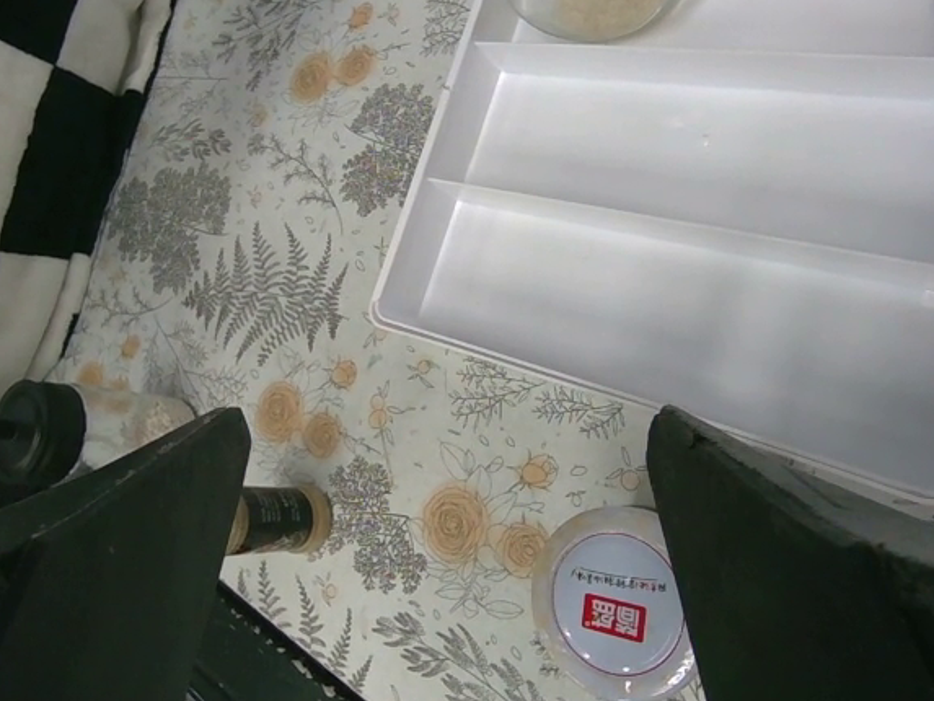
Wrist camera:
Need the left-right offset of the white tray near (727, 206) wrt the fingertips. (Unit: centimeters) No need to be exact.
13 cm right
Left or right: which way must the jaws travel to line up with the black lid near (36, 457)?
left
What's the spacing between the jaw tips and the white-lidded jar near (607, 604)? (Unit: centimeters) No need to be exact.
roughly 12 cm
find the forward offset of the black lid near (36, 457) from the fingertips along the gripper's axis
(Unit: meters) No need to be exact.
roughly 0.12 m
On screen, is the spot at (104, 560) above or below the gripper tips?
below
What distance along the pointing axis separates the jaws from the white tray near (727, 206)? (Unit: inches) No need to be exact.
roughly 7 in
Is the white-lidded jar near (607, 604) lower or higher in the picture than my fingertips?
lower
